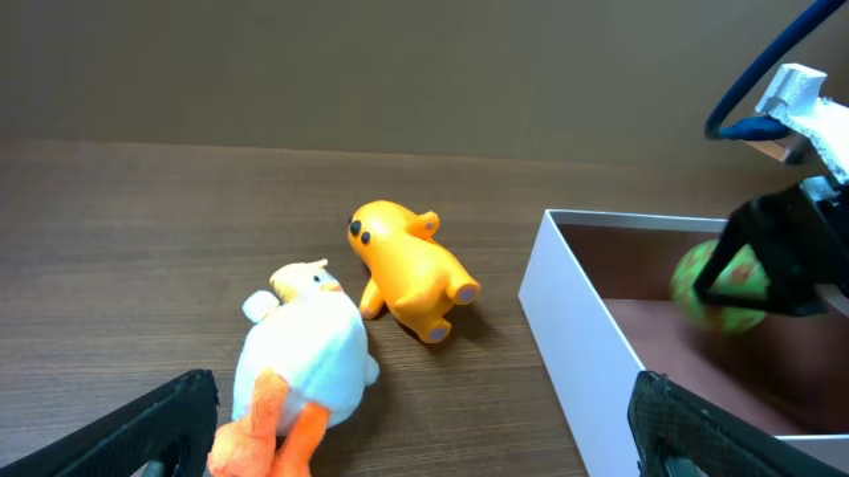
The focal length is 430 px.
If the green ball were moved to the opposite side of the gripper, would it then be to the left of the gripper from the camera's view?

yes

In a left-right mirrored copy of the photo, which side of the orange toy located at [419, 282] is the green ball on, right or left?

left

